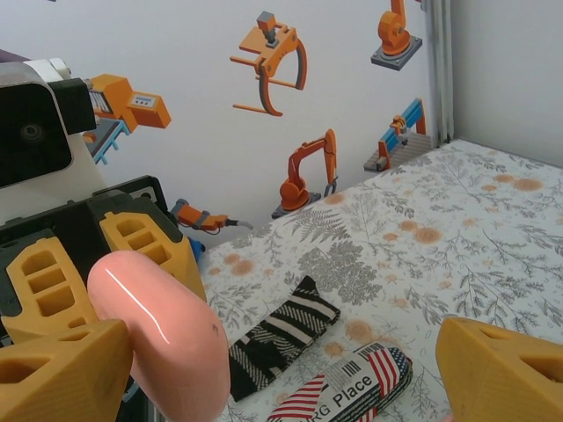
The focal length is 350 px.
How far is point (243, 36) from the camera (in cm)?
62.4
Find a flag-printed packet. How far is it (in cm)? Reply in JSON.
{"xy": [356, 387], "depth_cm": 33.1}
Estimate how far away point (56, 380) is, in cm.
6.5
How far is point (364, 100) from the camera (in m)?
0.755
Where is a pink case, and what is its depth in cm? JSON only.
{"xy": [179, 338], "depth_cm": 8.7}
